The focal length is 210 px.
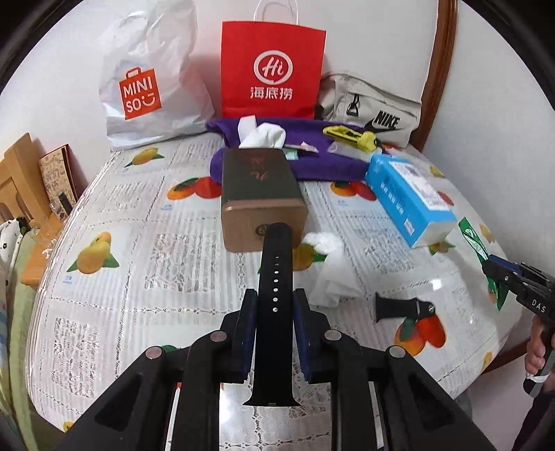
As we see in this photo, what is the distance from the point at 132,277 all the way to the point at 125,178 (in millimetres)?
217

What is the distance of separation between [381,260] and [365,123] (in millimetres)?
417

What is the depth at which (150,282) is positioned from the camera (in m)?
0.186

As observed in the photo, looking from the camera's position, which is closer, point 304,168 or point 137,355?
point 137,355

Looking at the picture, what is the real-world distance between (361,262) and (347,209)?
93 millimetres

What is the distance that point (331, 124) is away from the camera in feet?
1.484

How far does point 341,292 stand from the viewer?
0.188 m

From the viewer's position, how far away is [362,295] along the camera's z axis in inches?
8.00

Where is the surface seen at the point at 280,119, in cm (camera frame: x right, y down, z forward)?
(1.3, -27.2, 42.3)

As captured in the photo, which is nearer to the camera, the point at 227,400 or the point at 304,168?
the point at 227,400

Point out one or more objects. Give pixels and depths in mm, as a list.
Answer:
- blue tissue pack [409,198]: 242 mm
- black watch strap [276,263]: 138 mm
- crumpled white tissue [331,267]: 203 mm
- bronze box [261,194]: 193 mm
- fruit-print table [138,250]: 209 mm

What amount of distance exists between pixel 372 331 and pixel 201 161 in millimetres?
355

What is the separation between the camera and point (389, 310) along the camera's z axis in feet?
0.635

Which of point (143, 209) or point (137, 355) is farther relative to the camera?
point (143, 209)

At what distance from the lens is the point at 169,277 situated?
0.194 meters

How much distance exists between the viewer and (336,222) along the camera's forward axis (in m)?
0.272

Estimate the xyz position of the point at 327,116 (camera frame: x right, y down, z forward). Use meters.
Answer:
(0.144, -0.337, 0.493)

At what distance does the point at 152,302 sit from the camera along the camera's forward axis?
174mm
